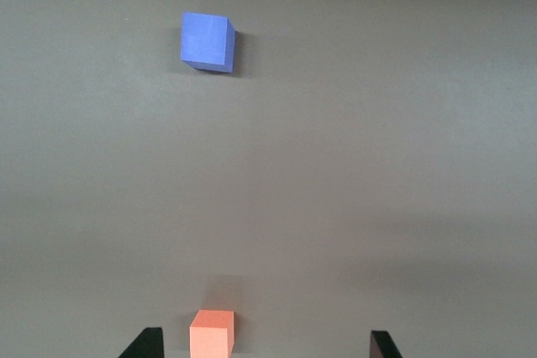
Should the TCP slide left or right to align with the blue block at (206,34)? left
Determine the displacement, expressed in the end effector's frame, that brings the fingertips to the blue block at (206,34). left: 3.9 inches, then up: 10.0 inches, then forward: 12.9 inches
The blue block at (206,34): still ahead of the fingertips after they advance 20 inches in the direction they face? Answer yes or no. no
